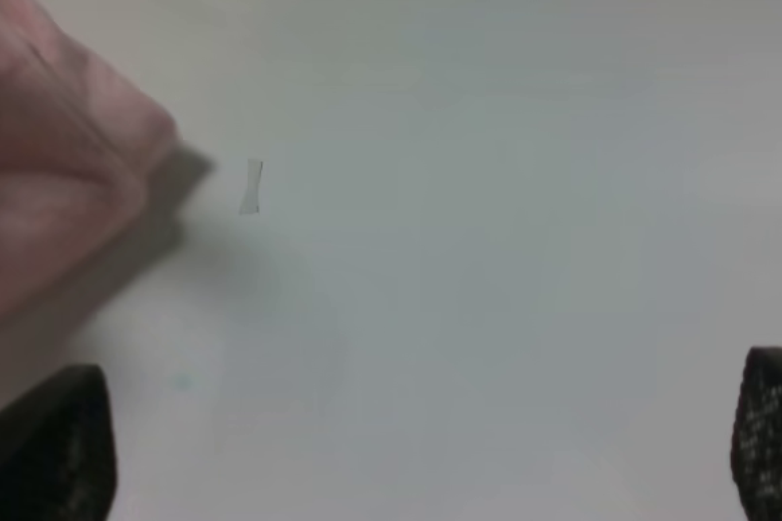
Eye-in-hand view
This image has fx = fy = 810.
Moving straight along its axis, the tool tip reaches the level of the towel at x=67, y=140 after eighteen centimetres.
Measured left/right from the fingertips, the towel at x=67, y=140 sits twelve centimetres left.
